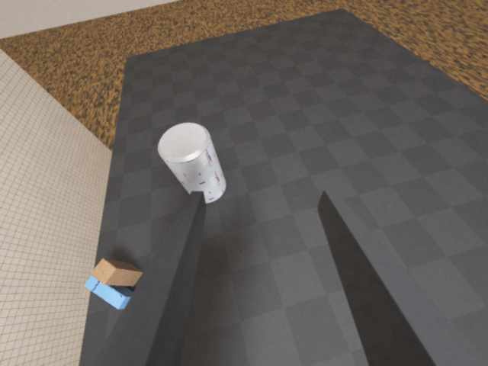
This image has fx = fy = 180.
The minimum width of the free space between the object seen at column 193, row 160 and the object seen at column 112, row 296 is 151mm.
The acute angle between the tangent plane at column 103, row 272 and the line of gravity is 90 deg.
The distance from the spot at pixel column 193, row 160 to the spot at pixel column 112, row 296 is 195mm.
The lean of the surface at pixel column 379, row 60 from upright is 90 deg.
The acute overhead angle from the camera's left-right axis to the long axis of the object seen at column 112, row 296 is 24 deg.
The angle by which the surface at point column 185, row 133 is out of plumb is 90 deg.
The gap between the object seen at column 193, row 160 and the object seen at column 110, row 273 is 127mm.
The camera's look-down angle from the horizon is 59 deg.
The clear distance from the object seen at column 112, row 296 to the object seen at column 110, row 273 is 6mm.
